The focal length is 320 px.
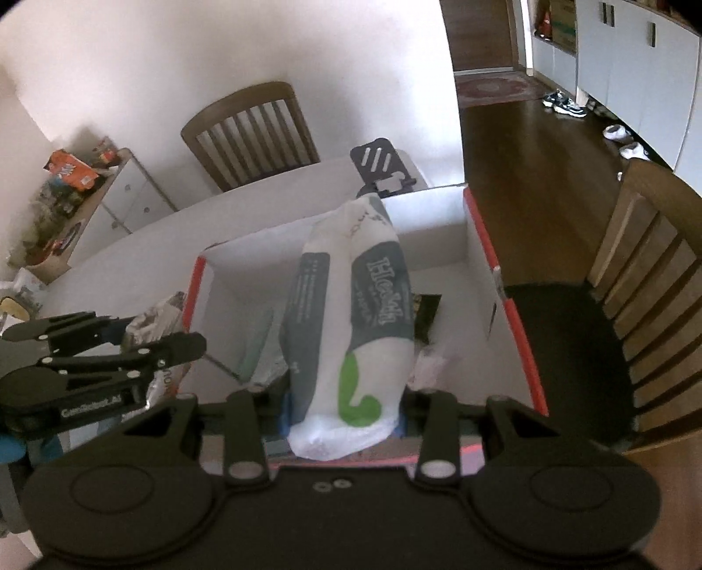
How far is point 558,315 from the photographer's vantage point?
1.906ft

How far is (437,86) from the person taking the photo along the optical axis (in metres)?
0.972

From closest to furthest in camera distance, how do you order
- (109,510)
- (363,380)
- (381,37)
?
1. (109,510)
2. (363,380)
3. (381,37)

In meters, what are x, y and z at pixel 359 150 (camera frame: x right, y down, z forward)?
(0.023, -0.194, 0.394)

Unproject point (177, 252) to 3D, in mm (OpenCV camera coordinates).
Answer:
(-299, -86, 538)

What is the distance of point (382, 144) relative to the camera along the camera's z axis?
1.289 ft

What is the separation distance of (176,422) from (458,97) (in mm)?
2540

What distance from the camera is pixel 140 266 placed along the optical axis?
0.566 m

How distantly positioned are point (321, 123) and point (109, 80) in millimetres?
866

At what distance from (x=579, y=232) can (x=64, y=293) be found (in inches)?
74.96

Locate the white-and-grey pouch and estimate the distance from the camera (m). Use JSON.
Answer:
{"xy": [351, 315], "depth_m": 0.113}

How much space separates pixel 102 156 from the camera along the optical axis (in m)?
0.960

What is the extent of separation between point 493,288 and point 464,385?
10.1 cm

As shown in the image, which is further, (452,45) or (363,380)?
(452,45)

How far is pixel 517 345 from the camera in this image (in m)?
0.188

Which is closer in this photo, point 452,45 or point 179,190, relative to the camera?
point 179,190

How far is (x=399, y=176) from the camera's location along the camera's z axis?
1.284 ft

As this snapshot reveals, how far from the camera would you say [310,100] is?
1.016m
